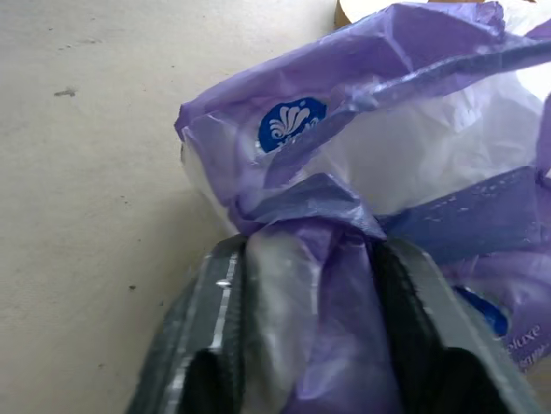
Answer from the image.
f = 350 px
Operator: Camera distance of the surface at (193, 122)?
Robot: The depth is 10.8 cm.
Operator: Estimate how far from the lens the wrapper seen at (345, 261) is.
Robot: Approximately 8.2 cm.
Operator: Which object has the greater depth, the surface at (125, 155) or the surface at (218, 207)?
Robot: The surface at (125, 155) is the farther one.
Operator: Find the distance between the surface at (505, 120) and the camera.
Robot: 9.6 cm or so.
Operator: How far apart are the wrapper seen at (345, 261) and the surface at (251, 119) in real space, point to point?
Robot: Estimated: 5.2 cm.
Operator: Is distance camera to the surface at (511, 97) smaller than 20 cm? (yes/no)
Robot: Yes
Operator: Can you tell how far the surface at (251, 119) is from the camera?
Robot: Estimated at 10.6 cm.
Operator: depth of the surface at (200, 298)
Robot: It's about 6.7 cm away.
